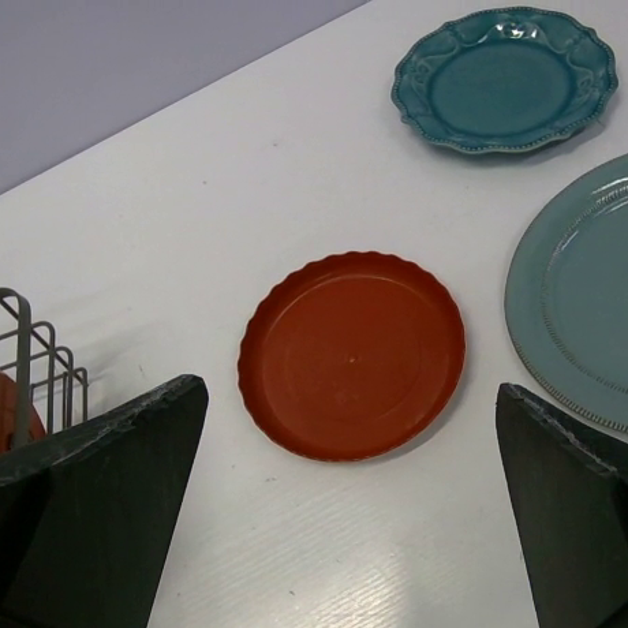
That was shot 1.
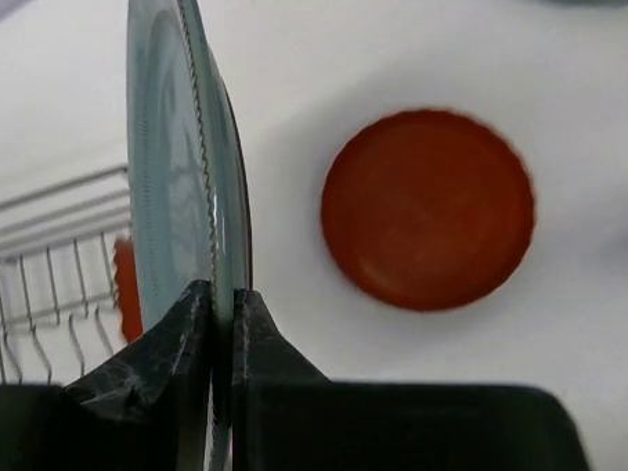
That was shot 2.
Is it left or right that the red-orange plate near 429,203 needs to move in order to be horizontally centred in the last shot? left
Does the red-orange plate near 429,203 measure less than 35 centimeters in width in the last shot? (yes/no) yes
